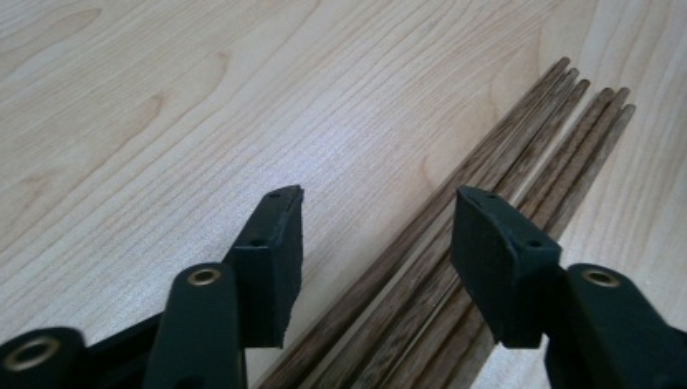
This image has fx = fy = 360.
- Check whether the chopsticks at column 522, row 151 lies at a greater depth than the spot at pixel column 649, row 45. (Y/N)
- N
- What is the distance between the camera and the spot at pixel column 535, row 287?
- Depth: 0.068 m.
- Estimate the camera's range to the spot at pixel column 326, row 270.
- 0.119 m.
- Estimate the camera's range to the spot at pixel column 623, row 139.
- Roughly 0.160 m from the viewpoint.
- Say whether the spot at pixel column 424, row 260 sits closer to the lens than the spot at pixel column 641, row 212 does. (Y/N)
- Y
